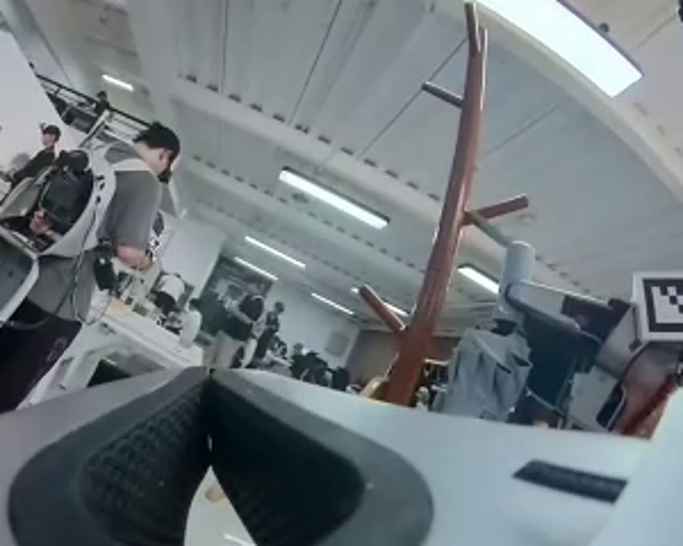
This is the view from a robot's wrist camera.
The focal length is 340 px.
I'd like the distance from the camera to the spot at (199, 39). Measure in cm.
227.1 centimeters
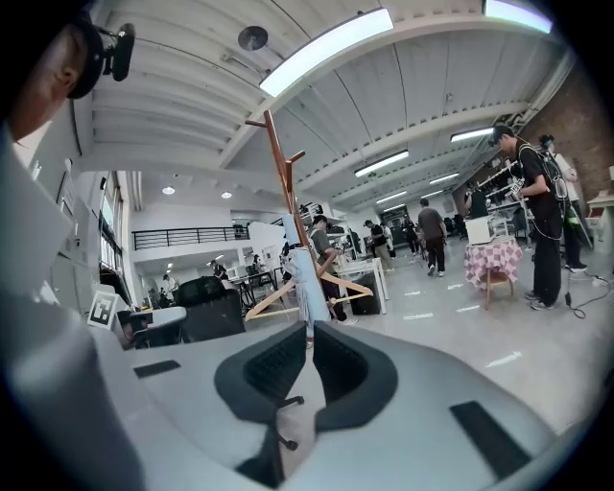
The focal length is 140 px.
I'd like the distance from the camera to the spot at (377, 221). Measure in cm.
480.5 centimeters
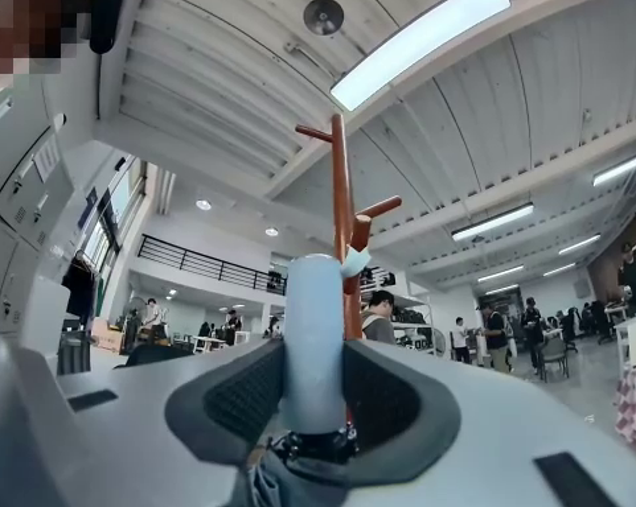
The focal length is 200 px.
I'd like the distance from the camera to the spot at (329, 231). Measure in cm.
295.5 centimeters
